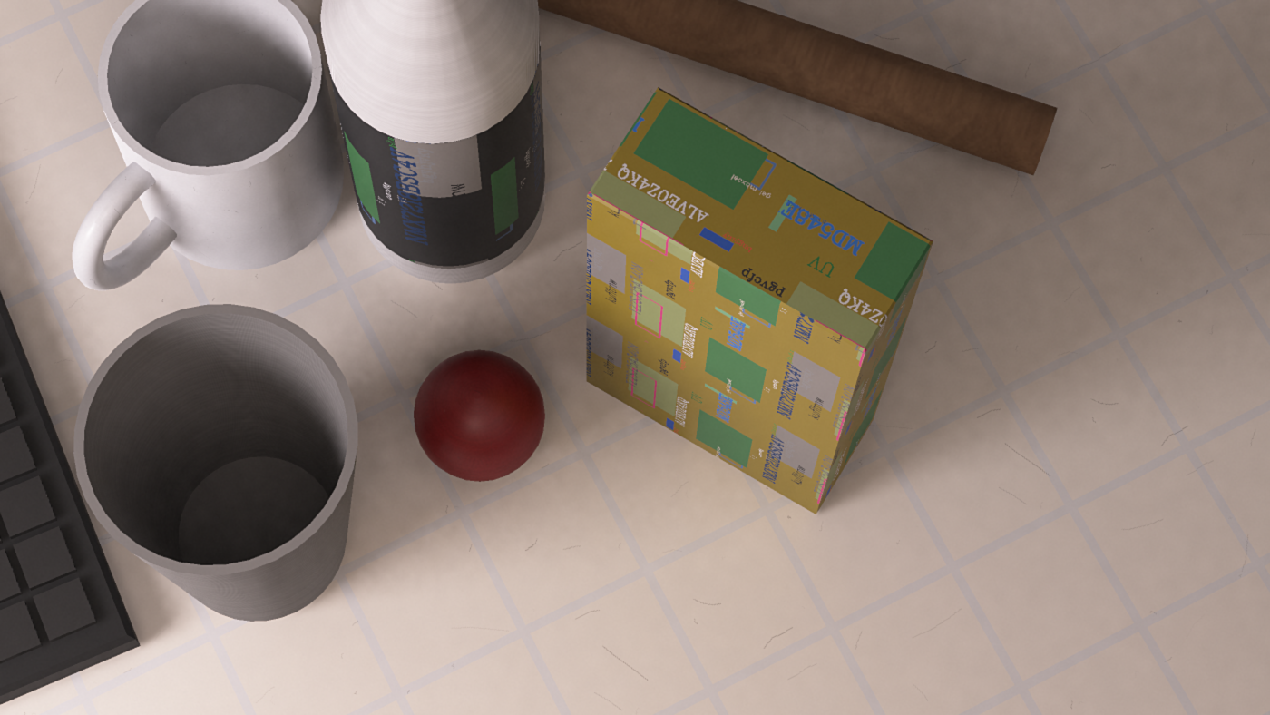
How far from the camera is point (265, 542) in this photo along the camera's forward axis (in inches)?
36.04

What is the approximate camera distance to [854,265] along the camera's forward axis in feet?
2.530

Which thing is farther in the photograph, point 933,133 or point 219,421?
point 933,133

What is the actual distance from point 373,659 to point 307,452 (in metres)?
0.072

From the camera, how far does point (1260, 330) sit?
950 millimetres

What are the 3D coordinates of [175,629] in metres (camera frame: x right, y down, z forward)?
(-0.153, 0.090, 0.910)

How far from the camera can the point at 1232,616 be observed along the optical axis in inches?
36.12

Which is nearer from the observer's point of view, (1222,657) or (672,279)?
(672,279)

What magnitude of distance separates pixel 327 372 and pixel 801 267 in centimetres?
15.2

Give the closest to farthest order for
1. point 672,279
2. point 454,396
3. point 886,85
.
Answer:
point 672,279 < point 454,396 < point 886,85

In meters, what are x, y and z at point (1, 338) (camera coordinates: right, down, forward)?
(-0.215, -0.006, 0.926)

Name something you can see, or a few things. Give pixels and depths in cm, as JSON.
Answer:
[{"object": "cup", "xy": [223, 456], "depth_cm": 91.8}, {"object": "mug", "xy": [210, 115], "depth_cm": 96.5}]

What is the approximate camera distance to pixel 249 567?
2.625 ft

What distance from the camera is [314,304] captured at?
3.107ft

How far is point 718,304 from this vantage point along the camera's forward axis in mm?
796

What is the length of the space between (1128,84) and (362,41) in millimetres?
312

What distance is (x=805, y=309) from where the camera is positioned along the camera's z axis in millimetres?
767

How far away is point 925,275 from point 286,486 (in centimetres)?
23.3
